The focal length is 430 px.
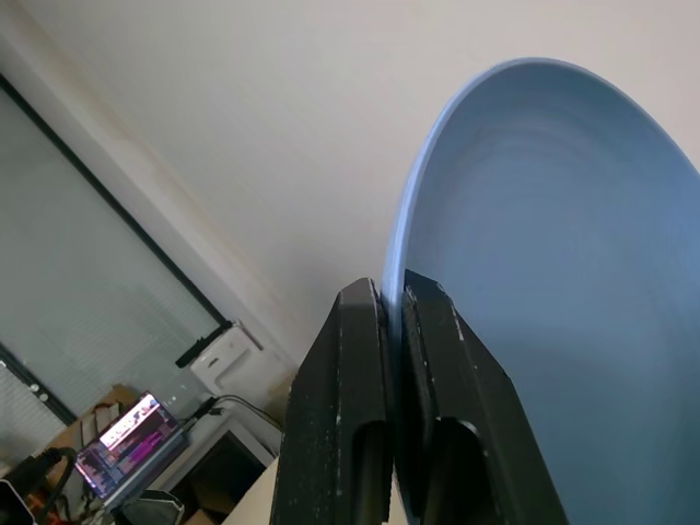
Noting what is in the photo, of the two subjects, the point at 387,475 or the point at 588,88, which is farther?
the point at 588,88

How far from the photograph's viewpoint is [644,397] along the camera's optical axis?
0.163 meters

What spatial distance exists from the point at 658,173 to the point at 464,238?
0.368 ft

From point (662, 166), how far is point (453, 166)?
0.372 ft

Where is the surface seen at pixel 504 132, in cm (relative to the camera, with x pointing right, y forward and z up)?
(5.4, 14.4, 4.3)

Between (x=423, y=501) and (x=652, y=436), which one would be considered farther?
(x=652, y=436)

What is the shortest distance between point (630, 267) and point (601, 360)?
4.5 centimetres

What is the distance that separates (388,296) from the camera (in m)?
0.083

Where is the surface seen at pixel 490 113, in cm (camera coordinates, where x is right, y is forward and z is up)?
(4.6, 13.5, 4.7)

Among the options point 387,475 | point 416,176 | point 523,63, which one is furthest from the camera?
point 523,63

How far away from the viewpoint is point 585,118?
16.5 cm

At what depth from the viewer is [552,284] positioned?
0.503 ft

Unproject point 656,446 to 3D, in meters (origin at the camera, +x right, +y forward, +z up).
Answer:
(0.113, 0.154, -0.067)

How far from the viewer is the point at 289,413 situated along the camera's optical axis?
0.063m

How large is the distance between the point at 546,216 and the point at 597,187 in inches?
1.44

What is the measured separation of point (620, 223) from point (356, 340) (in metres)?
0.159

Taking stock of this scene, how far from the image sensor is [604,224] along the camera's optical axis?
174mm

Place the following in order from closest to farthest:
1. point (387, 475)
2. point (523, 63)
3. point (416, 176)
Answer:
point (387, 475) → point (416, 176) → point (523, 63)

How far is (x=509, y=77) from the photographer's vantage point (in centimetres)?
13.3

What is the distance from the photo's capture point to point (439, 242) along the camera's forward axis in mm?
123

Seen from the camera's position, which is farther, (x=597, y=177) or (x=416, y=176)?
(x=597, y=177)

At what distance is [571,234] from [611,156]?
42 mm

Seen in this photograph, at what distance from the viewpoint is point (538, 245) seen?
15.1 cm
